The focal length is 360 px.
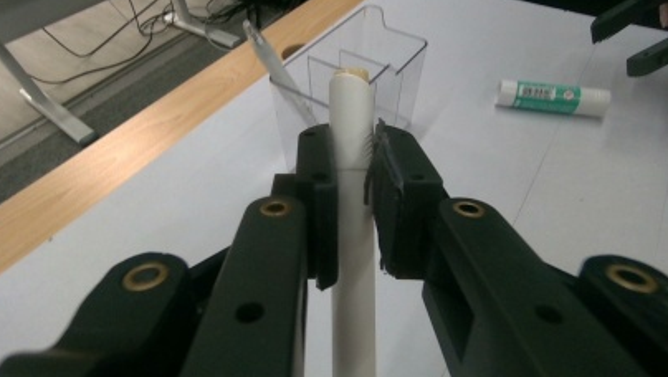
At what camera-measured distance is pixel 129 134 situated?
38.5 cm

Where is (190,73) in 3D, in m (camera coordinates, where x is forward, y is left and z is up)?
(1.492, 0.601, 0.482)

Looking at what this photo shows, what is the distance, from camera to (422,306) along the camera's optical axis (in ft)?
0.80

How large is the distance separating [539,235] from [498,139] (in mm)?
104

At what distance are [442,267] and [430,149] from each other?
26.7 cm

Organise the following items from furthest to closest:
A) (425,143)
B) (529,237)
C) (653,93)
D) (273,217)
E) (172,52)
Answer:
(172,52) → (653,93) → (425,143) → (529,237) → (273,217)

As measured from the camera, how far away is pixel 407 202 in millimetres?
84

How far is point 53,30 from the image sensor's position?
1749 mm

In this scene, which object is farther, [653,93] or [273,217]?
[653,93]

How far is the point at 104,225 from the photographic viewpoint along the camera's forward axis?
28.9cm

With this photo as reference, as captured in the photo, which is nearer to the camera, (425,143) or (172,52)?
(425,143)

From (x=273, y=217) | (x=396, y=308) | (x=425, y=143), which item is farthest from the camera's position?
(x=425, y=143)

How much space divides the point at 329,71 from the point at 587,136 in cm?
25.5

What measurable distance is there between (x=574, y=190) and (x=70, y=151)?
4.800ft

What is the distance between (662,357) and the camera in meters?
0.05

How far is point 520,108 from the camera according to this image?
0.37 metres

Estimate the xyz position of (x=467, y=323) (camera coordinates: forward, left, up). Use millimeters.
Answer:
(73, -27, -28)

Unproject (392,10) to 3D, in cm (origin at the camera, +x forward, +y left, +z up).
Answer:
(50.1, -8.2, 24.7)

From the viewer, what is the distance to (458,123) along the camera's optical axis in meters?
0.35

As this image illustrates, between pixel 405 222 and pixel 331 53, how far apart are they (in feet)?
0.76

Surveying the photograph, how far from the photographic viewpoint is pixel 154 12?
5.957ft

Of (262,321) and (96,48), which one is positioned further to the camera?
(96,48)

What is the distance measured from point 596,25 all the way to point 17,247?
554 mm
